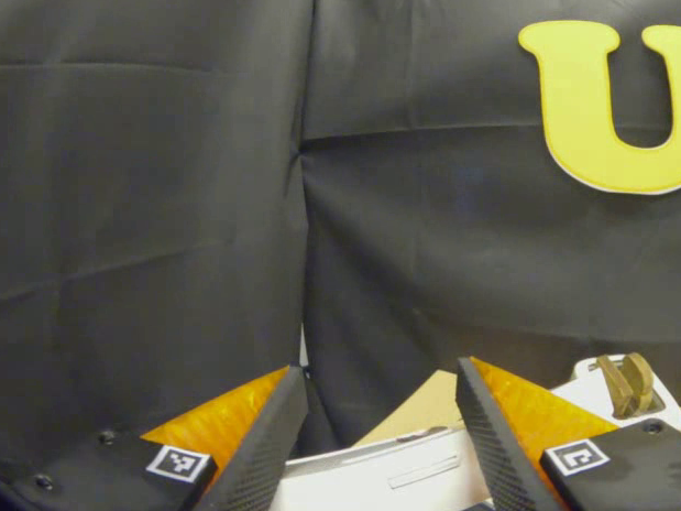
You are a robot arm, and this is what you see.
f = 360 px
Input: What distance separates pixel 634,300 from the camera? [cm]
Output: 39.9 centimetres
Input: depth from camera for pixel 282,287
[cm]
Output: 76.6 centimetres
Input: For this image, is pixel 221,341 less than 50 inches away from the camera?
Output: Yes
